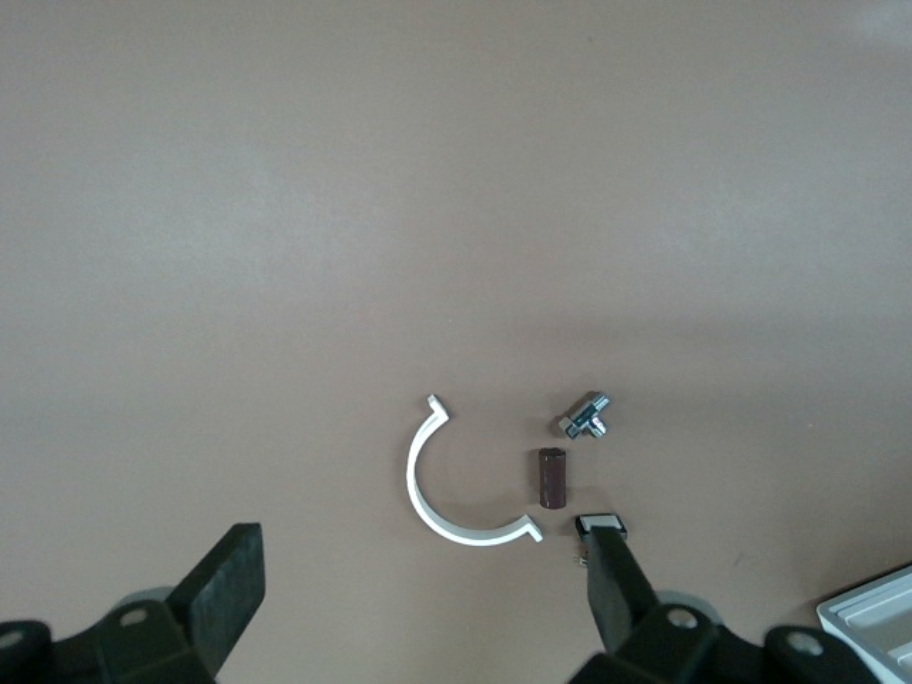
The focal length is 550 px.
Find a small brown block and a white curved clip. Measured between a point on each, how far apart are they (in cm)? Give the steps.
Small brown block: at (552, 480), depth: about 59.7 cm
White curved clip: at (429, 515), depth: about 60.2 cm
Offset across the image: about 13.8 cm
Depth offset = 60.2 - 59.7 = 0.5 cm
Distance = sqrt(offset across the image^2 + depth offset^2) = sqrt(13.8^2 + 0.5^2) = 13.8 cm
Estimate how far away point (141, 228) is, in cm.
56.2
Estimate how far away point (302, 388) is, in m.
0.59
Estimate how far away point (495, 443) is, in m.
0.61
